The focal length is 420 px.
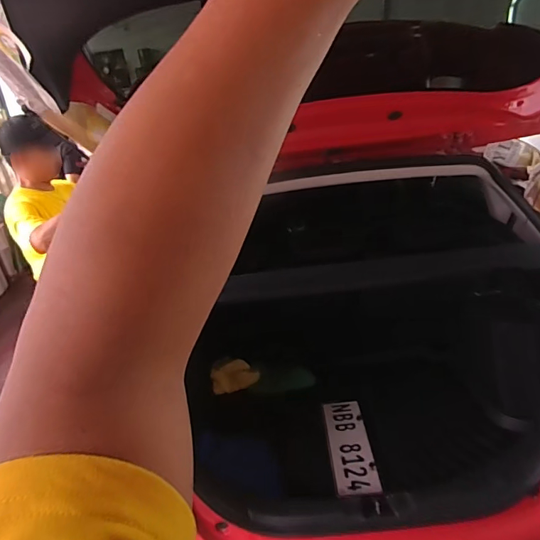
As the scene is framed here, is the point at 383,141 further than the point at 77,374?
Yes

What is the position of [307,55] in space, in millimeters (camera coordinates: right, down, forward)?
(18, -106, 206)

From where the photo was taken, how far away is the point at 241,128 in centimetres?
19.6

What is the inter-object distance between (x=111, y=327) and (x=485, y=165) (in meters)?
1.167

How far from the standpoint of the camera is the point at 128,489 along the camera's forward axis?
168 mm

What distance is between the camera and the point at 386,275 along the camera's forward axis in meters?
1.800

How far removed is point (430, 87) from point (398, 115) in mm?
96

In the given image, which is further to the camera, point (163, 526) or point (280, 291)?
point (280, 291)

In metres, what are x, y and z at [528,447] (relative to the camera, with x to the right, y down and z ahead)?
(0.686, 0.470, 1.109)

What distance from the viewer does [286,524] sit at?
115.3 cm

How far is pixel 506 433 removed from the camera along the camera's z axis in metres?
1.473

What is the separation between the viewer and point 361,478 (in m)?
1.321

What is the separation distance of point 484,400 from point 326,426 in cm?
58.9

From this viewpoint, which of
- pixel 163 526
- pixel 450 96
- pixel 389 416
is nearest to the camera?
pixel 163 526

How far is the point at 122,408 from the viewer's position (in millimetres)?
182

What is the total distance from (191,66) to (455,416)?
1723 millimetres

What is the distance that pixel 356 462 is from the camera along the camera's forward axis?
53.94 inches

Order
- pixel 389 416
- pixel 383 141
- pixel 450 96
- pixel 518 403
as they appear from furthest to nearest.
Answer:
pixel 389 416 → pixel 518 403 → pixel 383 141 → pixel 450 96

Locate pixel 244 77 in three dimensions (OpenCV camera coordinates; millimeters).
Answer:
(-12, -88, 191)

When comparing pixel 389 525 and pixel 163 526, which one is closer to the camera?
pixel 163 526

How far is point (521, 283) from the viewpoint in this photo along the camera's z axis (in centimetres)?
139.1

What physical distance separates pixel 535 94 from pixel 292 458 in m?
1.514

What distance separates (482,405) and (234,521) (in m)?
0.984
